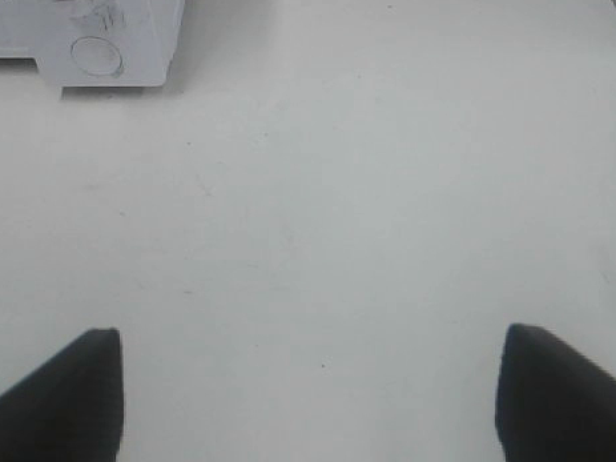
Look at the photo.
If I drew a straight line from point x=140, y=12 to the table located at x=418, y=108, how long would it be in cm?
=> Approximately 22.1 cm.
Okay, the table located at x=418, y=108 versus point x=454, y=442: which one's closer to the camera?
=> Point x=454, y=442.
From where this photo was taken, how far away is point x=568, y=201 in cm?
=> Approximately 46.6 cm.
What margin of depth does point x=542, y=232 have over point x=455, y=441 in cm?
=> Approximately 8.5 cm.
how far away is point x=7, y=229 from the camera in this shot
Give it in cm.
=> Approximately 45.0 cm.
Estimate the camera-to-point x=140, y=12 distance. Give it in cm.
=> Approximately 45.8 cm.
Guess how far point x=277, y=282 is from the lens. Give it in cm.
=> Approximately 42.4 cm.
